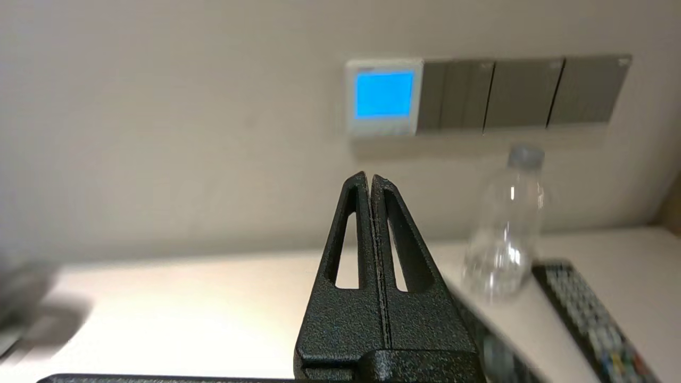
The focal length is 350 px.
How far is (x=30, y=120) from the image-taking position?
0.393 m

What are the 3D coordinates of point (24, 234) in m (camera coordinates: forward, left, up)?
(0.472, 0.438, -0.052)

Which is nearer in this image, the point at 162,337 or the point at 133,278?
the point at 162,337

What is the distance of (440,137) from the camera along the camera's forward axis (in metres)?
0.442

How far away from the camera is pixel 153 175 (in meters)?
0.440

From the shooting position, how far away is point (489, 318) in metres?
0.410

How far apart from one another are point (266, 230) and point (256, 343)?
16.0 cm

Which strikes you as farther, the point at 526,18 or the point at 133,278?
the point at 133,278

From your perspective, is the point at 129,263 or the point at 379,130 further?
the point at 129,263

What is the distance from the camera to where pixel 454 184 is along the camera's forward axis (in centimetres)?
47.9

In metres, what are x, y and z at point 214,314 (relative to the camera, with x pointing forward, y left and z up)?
(0.422, 0.155, -0.145)

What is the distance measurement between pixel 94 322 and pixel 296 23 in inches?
16.74

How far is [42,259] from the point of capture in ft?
1.632

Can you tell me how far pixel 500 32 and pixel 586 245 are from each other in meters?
0.338

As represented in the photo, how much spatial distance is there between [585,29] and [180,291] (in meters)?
0.582

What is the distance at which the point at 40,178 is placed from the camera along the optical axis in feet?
1.416

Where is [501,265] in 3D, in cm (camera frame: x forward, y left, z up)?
(39.6, -18.4, -7.9)

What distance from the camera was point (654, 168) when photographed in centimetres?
49.0

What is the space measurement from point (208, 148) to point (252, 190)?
78mm

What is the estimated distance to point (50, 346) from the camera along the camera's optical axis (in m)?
0.395

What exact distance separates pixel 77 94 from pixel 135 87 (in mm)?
66
